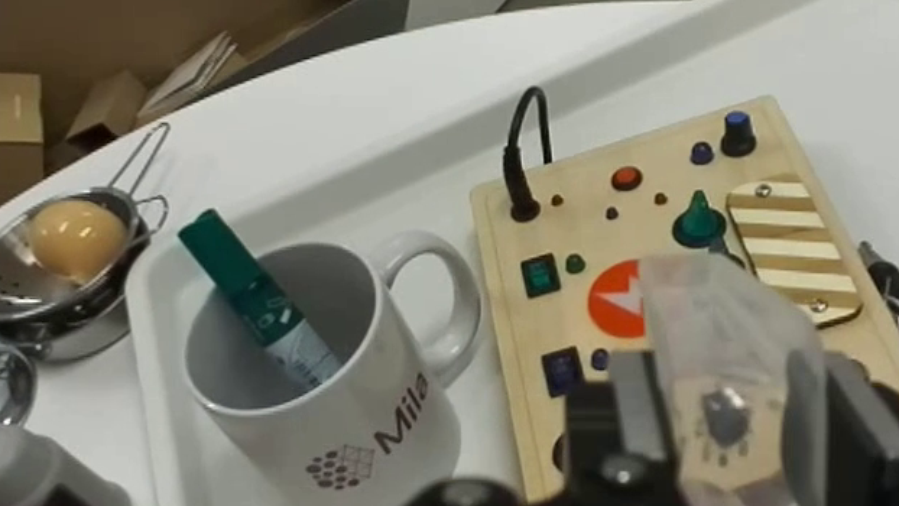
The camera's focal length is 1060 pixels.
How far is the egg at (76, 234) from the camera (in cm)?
54.9
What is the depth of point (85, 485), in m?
0.471
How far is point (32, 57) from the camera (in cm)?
92.0
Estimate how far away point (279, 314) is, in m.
0.407
